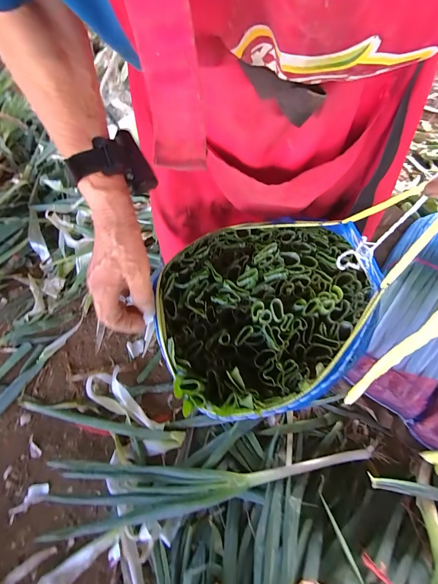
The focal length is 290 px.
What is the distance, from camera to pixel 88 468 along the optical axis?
0.797m

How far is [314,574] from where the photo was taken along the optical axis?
636 mm

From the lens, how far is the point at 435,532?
643 millimetres

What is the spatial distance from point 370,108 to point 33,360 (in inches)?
44.21

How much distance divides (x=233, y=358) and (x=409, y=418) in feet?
2.227

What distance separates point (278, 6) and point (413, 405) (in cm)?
90.6

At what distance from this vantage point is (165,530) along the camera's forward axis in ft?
2.414

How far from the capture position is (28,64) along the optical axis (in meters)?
0.245

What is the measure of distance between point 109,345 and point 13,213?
26.61 inches

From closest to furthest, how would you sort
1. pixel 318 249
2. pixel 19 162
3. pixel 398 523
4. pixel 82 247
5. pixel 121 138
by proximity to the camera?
1. pixel 121 138
2. pixel 318 249
3. pixel 398 523
4. pixel 82 247
5. pixel 19 162

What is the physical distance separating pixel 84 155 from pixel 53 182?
1063 millimetres

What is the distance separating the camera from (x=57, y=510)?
81.5 centimetres

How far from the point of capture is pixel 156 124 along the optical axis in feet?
0.511

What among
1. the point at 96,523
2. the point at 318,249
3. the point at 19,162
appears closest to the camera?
the point at 318,249

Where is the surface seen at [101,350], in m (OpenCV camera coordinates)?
(-0.405, 0.202, 0.995)

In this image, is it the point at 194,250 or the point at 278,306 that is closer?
the point at 278,306

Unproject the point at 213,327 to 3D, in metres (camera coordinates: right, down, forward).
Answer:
(-0.007, 0.047, 0.377)

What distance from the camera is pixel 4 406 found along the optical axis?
0.914 m

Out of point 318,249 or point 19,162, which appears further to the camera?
point 19,162

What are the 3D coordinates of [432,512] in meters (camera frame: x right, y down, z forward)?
(0.491, 0.506, 0.660)

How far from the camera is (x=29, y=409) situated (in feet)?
3.023

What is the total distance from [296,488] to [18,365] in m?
0.943
